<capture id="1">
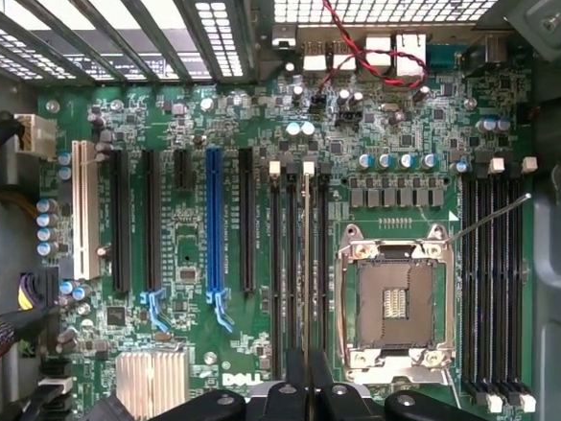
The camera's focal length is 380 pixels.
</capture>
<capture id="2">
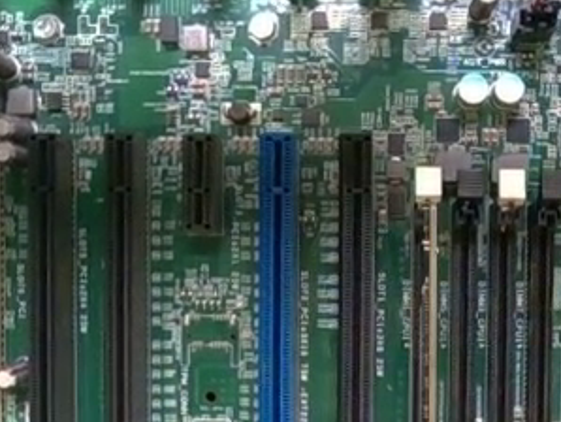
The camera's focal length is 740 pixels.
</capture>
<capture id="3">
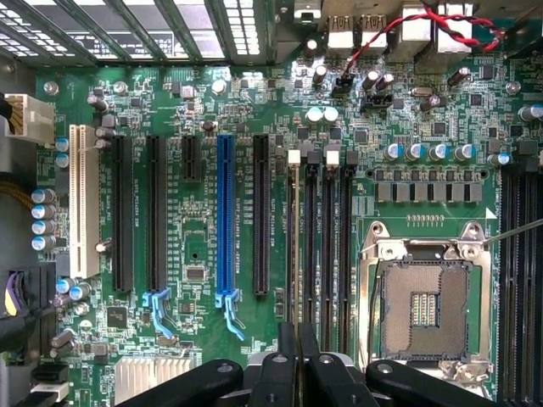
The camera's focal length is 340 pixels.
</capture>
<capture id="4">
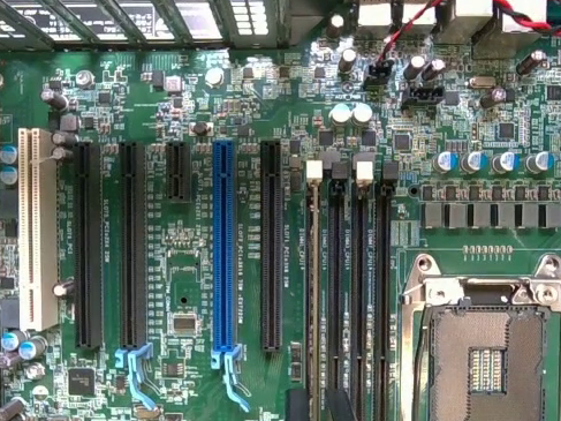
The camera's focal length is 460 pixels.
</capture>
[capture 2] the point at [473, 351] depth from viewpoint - 0.19 m
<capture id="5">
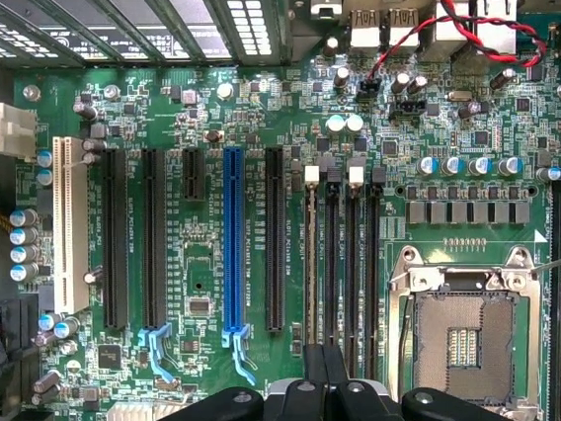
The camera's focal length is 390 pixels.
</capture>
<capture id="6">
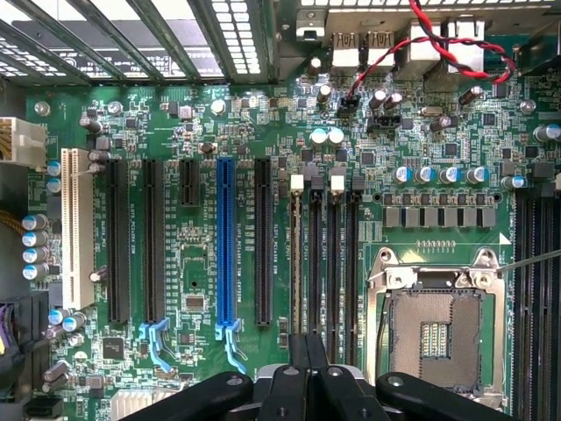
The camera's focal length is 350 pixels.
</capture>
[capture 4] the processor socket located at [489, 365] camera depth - 0.20 m
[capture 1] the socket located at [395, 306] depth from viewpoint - 0.25 m
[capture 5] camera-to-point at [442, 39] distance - 0.17 m
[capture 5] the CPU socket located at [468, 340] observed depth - 0.19 m
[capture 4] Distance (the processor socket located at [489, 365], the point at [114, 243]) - 0.18 m
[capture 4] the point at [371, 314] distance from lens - 0.20 m
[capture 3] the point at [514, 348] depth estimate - 0.19 m
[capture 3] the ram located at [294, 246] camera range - 0.19 m
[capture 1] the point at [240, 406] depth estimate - 0.10 m
